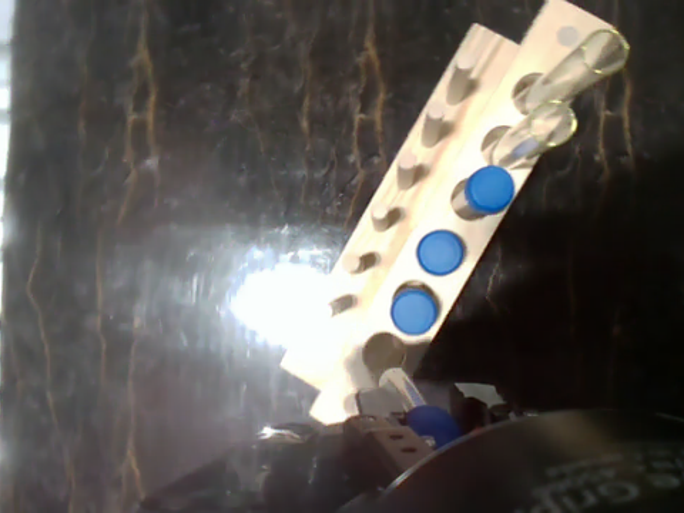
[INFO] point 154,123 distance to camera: 41 cm
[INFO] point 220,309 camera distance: 40 cm
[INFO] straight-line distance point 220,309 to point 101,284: 8 cm
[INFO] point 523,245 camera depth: 40 cm
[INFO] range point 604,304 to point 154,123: 30 cm
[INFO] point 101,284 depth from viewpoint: 41 cm
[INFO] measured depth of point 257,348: 40 cm
